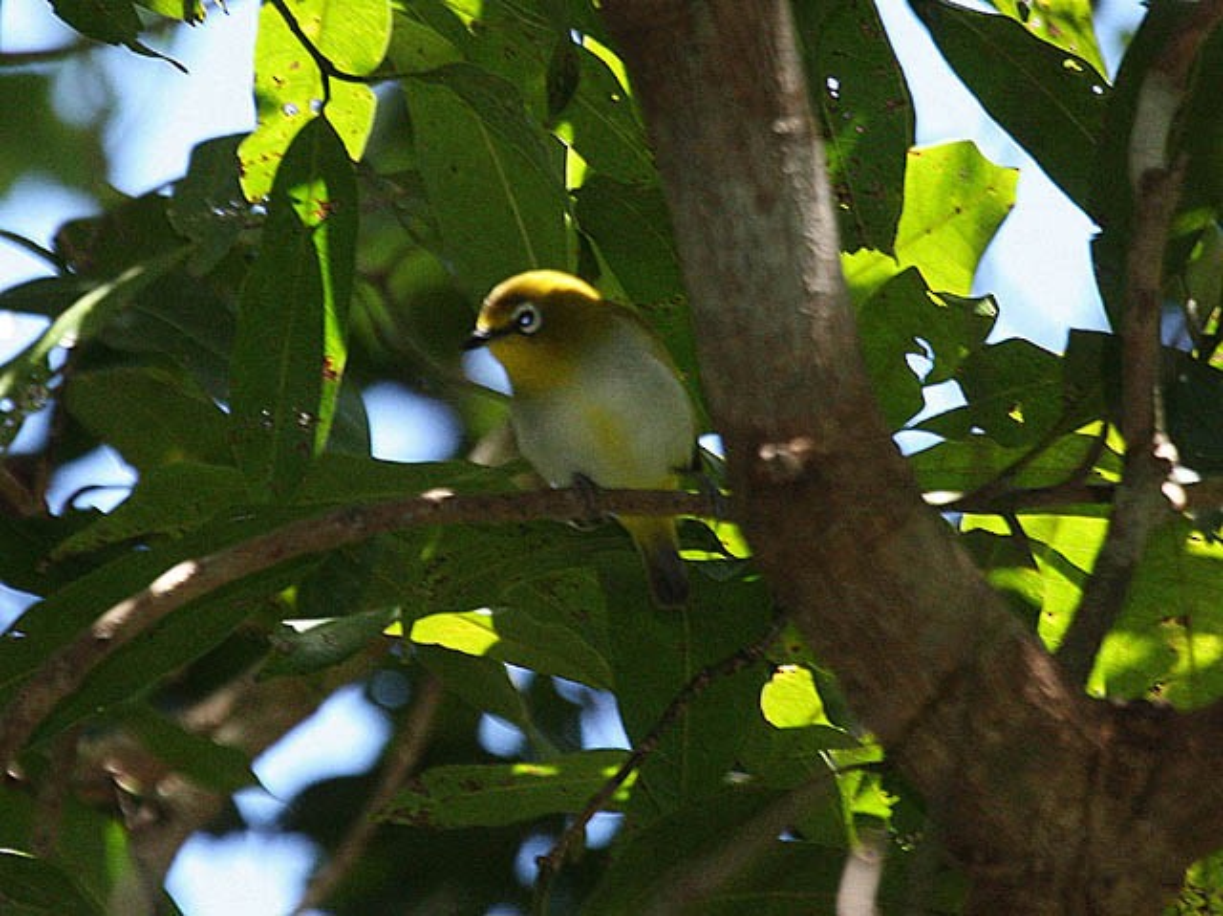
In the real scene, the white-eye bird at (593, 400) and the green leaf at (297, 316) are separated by 15.0 centimetres, point to point.
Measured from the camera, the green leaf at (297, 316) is 60.7 centimetres away.
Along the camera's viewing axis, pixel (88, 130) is 85.8 centimetres out.
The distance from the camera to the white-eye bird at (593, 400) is 74.3 centimetres.
